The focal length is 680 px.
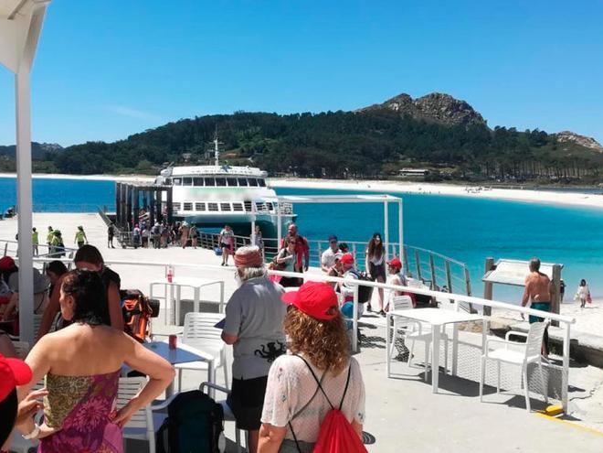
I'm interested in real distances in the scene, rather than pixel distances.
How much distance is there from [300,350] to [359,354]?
203 inches

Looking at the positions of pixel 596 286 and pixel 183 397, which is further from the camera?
pixel 596 286

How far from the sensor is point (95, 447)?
8.89 feet

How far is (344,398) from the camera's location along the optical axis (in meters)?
2.65

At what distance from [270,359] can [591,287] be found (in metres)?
30.9

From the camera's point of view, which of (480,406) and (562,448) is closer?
(562,448)

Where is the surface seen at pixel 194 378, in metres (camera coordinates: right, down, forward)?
(-1.04, 1.47, 6.56)

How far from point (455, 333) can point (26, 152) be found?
4341 mm

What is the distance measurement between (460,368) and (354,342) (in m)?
1.19

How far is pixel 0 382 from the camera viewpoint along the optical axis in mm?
2025

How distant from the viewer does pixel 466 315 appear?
22.0 feet

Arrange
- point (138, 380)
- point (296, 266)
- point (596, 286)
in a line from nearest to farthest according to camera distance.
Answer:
1. point (138, 380)
2. point (296, 266)
3. point (596, 286)

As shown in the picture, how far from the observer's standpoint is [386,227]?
1572 centimetres

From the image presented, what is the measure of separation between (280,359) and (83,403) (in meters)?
0.80

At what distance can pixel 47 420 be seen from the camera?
2.69 metres

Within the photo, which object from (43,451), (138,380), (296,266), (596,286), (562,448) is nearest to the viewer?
(43,451)

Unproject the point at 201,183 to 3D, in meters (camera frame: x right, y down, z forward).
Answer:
(-5.91, -2.54, 40.09)

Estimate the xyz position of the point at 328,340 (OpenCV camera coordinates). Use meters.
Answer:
(0.10, 0.44, 2.61)

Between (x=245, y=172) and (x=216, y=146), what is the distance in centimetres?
799

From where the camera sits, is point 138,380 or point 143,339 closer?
point 138,380

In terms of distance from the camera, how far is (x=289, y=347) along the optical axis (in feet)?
8.78

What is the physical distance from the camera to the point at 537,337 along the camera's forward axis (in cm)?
620

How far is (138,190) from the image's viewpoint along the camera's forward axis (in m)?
39.8
